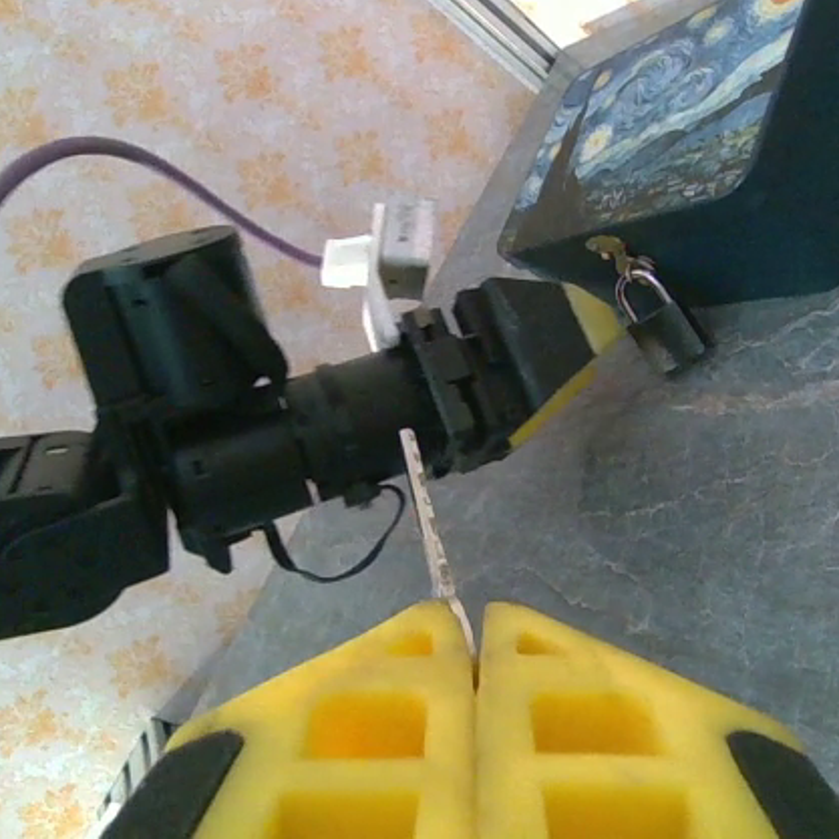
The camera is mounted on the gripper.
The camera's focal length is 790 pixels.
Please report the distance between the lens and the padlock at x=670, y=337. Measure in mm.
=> 369
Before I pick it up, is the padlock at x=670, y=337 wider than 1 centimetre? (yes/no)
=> Yes.
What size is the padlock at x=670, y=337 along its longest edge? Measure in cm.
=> 5.2
